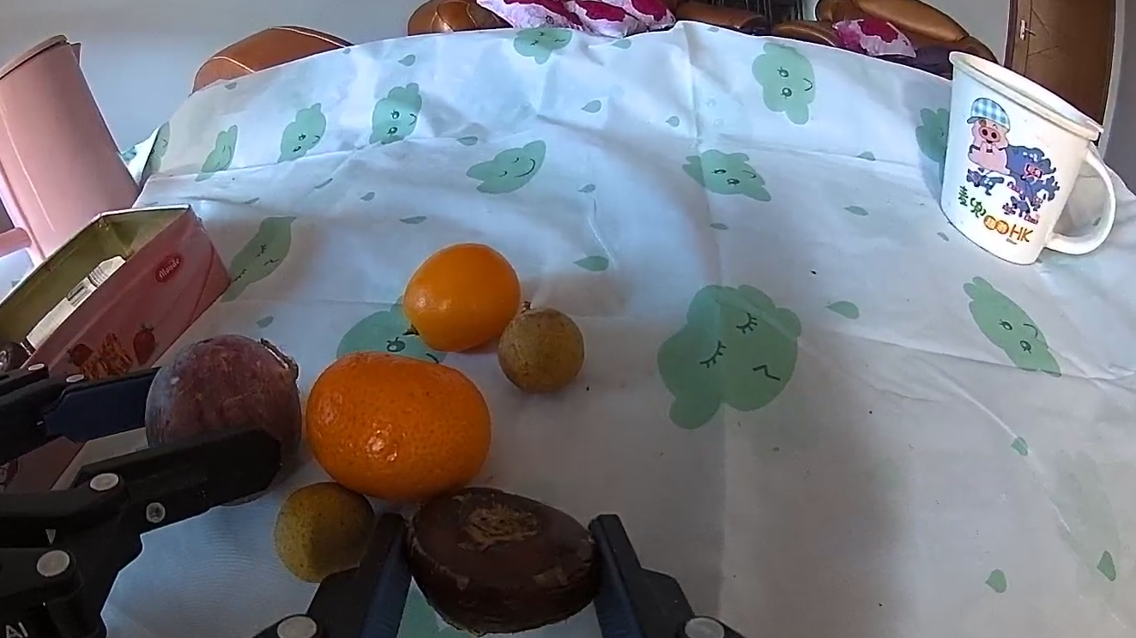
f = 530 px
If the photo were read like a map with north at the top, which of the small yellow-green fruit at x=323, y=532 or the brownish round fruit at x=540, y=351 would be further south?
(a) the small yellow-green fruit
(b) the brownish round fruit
a
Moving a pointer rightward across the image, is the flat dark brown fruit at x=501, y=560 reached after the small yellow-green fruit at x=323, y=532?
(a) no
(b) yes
b
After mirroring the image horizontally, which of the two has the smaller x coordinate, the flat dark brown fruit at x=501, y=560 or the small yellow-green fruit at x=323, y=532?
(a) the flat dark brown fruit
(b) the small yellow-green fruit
a
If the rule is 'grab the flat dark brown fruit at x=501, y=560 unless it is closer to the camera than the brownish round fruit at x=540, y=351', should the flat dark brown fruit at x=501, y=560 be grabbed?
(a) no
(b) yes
a
